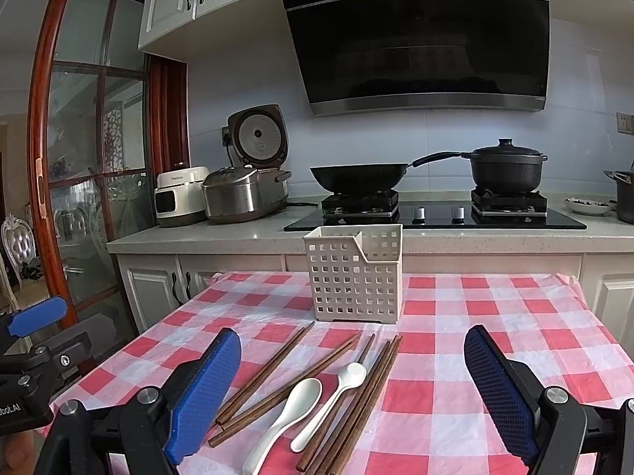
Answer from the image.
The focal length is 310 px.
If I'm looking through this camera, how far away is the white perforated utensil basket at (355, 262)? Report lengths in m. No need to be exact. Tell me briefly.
0.47 m.
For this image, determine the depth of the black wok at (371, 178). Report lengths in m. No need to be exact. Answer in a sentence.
That's 0.86 m.
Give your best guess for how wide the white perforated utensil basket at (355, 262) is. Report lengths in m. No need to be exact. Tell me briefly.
0.14 m
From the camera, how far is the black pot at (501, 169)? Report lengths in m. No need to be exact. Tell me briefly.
Close to 0.77 m.
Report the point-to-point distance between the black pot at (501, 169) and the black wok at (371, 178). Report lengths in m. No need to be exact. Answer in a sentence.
That's roughly 0.37 m.
